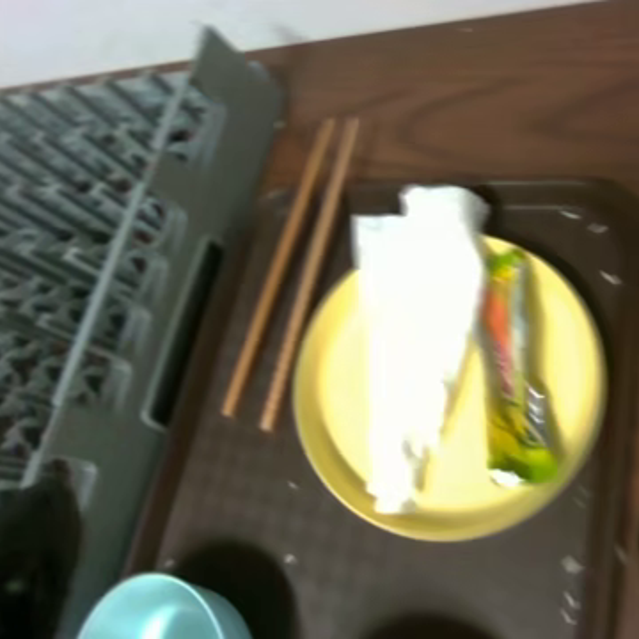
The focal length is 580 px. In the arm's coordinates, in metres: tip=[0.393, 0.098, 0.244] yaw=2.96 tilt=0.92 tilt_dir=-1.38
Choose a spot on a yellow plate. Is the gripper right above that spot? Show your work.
Yellow plate: at (467, 508)
Spot straight below the gripper: (556, 555)
Gap right in the picture ≈ -0.044 m
Gap up in the picture ≈ 0.024 m
Picture right, in the arm's axes = (cos(yaw), sin(yaw)) = (cos(2.96), sin(2.96)) = (-0.984, 0.181)
Picture up, in the arm's axes = (-sin(yaw), cos(yaw)) = (-0.181, -0.984)
Move = gap right * picture right + gap up * picture up = -0.044 * (-0.984, 0.181) + 0.024 * (-0.181, -0.984) = (0.039, -0.032) m
New position = tip + move = (0.393, 0.098) + (0.039, -0.032) = (0.432, 0.066) m
Length of the move = sqrt(0.039^2 + (-0.032)^2) = 0.050 m
Lined up (within 0.02 m)? 0.050 >= 0.02, so no
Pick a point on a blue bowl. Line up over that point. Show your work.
Blue bowl: at (155, 606)
Spot straight below the gripper: (556, 555)
Gap right in the picture ≈ -0.248 m
Gap up in the picture ≈ -0.032 m
Picture right, in the arm's axes = (cos(yaw), sin(yaw)) = (cos(2.96), sin(2.96)) = (-0.984, 0.181)
Picture up, in the arm's axes = (-sin(yaw), cos(yaw)) = (-0.181, -0.984)
Move = gap right * picture right + gap up * picture up = -0.248 * (-0.984, 0.181) + (-0.032) * (-0.181, -0.984) = (0.250, -0.013) m
New position = tip + move = (0.393, 0.098) + (0.250, -0.013) = (0.643, 0.085) m
Length of the move = sqrt(0.250^2 + (-0.013)^2) = 0.250 m
Lined up before the move (within 0.02 m)? 0.250 >= 0.02, so no
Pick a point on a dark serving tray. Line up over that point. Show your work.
Dark serving tray: at (249, 531)
Spot straight below the gripper: (556, 555)
Gap right in the picture ≈ -0.192 m
Gap up in the picture ≈ 0.014 m
Picture right, in the arm's axes = (cos(yaw), sin(yaw)) = (cos(2.96), sin(2.96)) = (-0.984, 0.181)
Picture up, in the arm's axes = (-sin(yaw), cos(yaw)) = (-0.181, -0.984)
Move = gap right * picture right + gap up * picture up = -0.192 * (-0.984, 0.181) + 0.014 * (-0.181, -0.984) = (0.186, -0.049) m
New position = tip + move = (0.393, 0.098) + (0.186, -0.049) = (0.579, 0.049) m
Length of the move = sqrt(0.186^2 + (-0.049)^2) = 0.192 m
Lined up before the move (within 0.02 m)? 0.192 >= 0.02, so no
